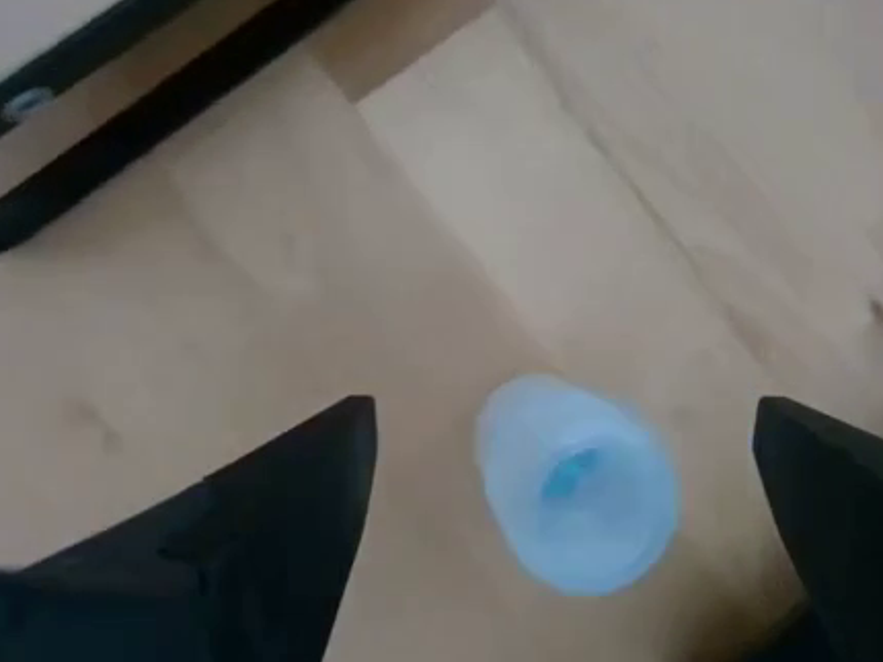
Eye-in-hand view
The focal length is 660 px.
Right now, the bottle is 12 millimetres from the gripper tips.
